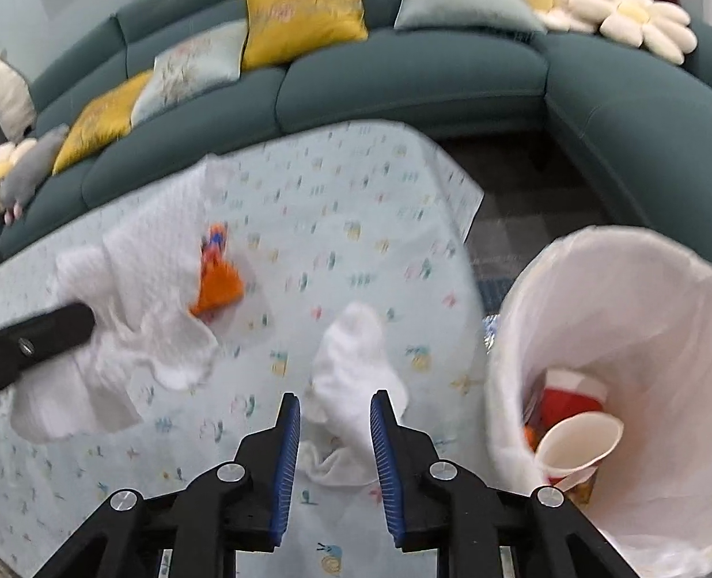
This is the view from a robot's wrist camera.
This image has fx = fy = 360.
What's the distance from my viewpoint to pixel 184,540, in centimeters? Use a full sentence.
The distance between the lens and pixel 184,540 is 5.0 cm.
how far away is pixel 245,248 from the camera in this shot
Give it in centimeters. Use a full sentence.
The range from the camera to pixel 245,248 is 33.0 cm.
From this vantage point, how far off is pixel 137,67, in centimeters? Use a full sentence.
Along the camera's viewing axis, pixel 137,67 is 107.3 cm out.
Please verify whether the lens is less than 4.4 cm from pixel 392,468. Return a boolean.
False
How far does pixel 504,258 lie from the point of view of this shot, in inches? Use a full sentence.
Relative to the camera, pixel 504,258 sits at a depth of 31.8 in.
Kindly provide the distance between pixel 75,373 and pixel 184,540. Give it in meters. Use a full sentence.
Measured in 3D, the distance from pixel 75,373 to pixel 184,540 is 0.096 m.
